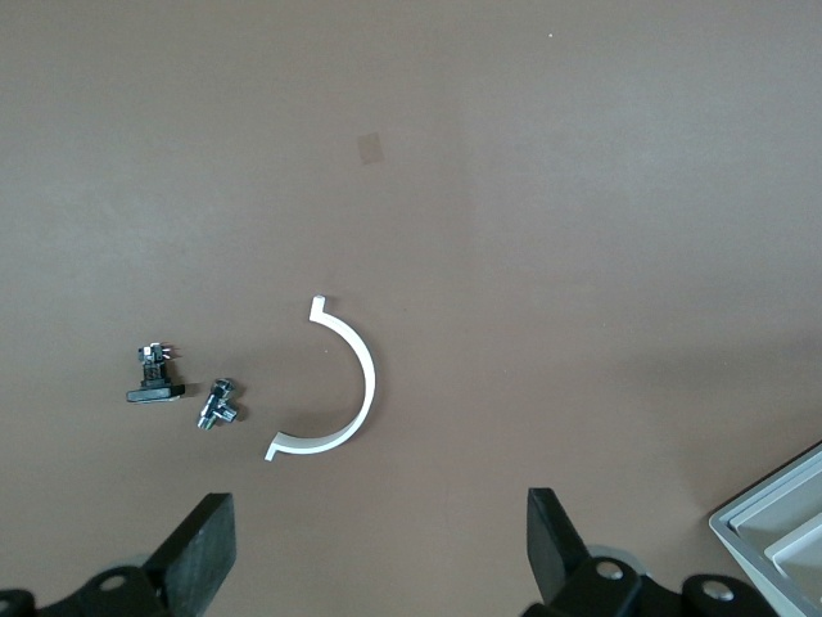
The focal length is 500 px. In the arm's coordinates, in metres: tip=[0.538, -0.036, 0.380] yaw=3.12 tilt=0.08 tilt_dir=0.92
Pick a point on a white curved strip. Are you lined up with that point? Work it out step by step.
White curved strip: at (284, 442)
Where the gripper would land: (421, 318)
Gap right in the image ≈ -0.156 m
Gap up in the image ≈ -0.137 m
Image right, in the arm's axes = (cos(yaw), sin(yaw)) = (cos(3.12), sin(3.12)) = (-1.000, 0.022)
Image up, in the arm's axes = (-sin(yaw), cos(yaw)) = (-0.022, -1.000)
Move = gap right * image right + gap up * image up = -0.156 * (-1.000, 0.022) + (-0.137) * (-0.022, -1.000) = (0.159, 0.134) m
New position = tip + move = (0.538, -0.036) + (0.159, 0.134) = (0.697, 0.098) m
Distance to move = sqrt(0.159^2 + 0.134^2) = 0.208 m
Lined up (within 0.02 m)? 0.208 >= 0.02, so no
